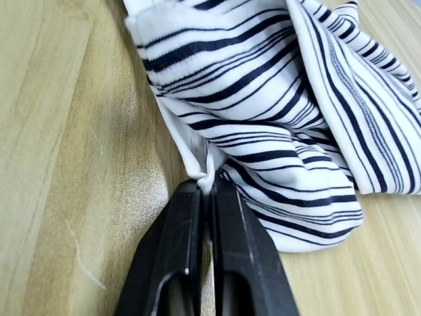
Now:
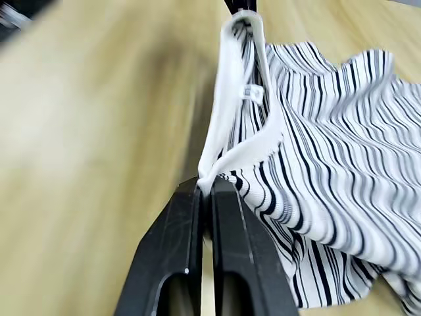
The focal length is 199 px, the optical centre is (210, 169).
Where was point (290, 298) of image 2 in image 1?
on the gripper
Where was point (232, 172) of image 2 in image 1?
moved
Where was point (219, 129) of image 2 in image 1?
moved
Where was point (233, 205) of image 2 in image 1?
on the gripper
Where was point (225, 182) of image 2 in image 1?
on the gripper
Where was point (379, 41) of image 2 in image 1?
out of view
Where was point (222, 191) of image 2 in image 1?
on the gripper
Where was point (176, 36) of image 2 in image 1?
out of view
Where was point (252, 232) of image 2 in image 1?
on the gripper
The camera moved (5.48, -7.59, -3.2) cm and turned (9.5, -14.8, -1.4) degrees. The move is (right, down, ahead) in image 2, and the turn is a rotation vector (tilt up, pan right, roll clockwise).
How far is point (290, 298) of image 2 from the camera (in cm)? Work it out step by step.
Same point in image 1: it moves with the camera, so can't triangulate
Depth by eye ≈ 4.9 cm
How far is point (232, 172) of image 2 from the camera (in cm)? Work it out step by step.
Same point in image 1: it moved, so can't triangulate
Depth by eye ≈ 11.6 cm
